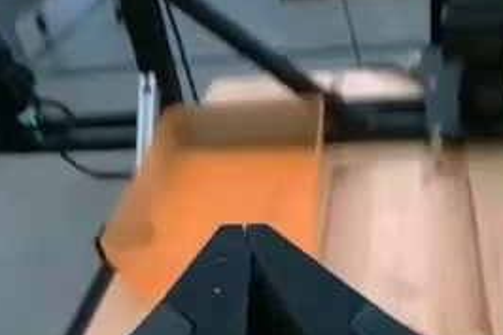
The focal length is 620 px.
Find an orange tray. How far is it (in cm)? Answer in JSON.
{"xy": [231, 165], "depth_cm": 72.0}
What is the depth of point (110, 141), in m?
0.816
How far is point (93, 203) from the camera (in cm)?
226.0
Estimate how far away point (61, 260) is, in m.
2.013
